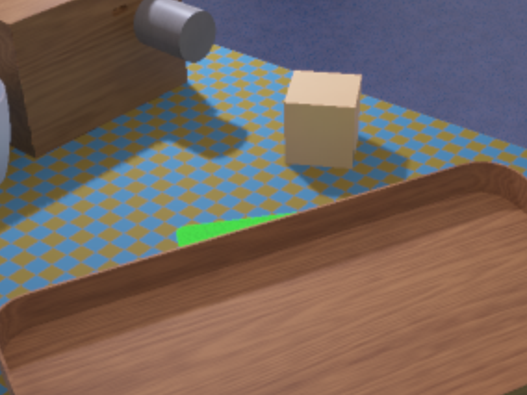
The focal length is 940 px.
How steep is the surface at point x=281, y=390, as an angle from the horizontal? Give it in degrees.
0

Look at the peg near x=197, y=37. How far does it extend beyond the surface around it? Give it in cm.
5.3

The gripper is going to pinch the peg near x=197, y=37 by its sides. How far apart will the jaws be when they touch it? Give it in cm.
4.3

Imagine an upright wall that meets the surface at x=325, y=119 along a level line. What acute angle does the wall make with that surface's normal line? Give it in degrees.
90

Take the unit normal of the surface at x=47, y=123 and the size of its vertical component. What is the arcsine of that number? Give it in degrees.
0

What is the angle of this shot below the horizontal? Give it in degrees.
34

